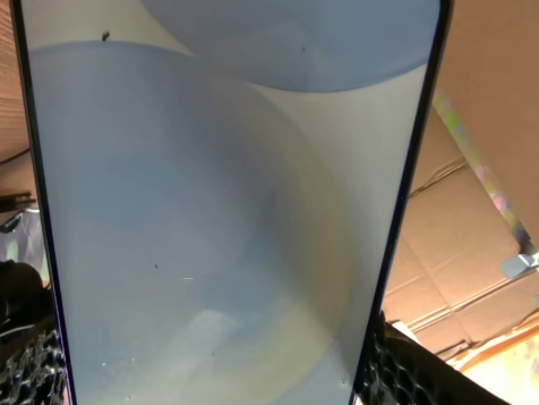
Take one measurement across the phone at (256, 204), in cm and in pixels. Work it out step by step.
Actual span ≈ 7.7 cm
Opposite edges: (40, 204), (404, 204)
Span in the image = 404 - 40 = 364 px
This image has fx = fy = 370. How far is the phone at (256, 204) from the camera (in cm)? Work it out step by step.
Depth = focal length * actual span / span in the image = 370 * 7.7 / 364 = 7.8 cm
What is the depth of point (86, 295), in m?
0.084
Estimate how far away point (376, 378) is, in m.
0.085
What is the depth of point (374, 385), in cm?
8.6
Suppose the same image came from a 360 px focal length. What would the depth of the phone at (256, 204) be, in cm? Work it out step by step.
Depth = focal length * actual span / span in the image = 360 * 7.7 / 364 = 7.6 cm
